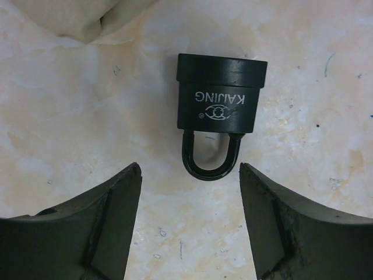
side offset from the fingertips to the black padlock near [221, 93] (inches; use signs: + is right)	0.7
the black padlock near [221, 93] ahead of fingertips along the gripper's axis (inches)	1.2
